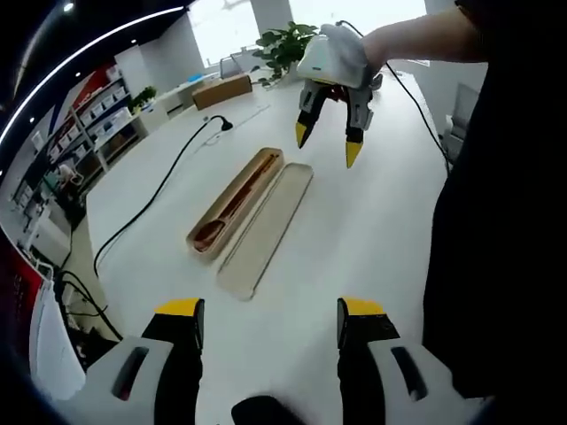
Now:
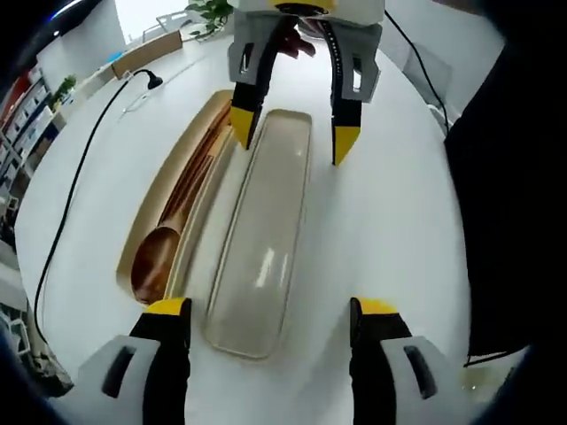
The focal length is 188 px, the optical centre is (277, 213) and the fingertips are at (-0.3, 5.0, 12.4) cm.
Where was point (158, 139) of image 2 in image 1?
[224, 172]
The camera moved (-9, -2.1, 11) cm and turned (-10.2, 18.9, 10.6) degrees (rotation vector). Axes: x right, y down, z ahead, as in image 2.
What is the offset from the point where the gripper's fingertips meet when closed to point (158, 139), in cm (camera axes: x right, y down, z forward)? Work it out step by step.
Match in image 1: (224, 172)
Lens distortion: too large to triangulate
Depth ≈ 18.5 cm
Right of the camera ≈ -14.8 cm
Down from the camera ≈ -9.2 cm
Offset = (right, down, depth) − fingertips = (-14.8, -9.2, 18.5) − (-0.3, 5.0, 12.4) = (-14.5, -14.2, 6.1) cm
Between the fingers? no
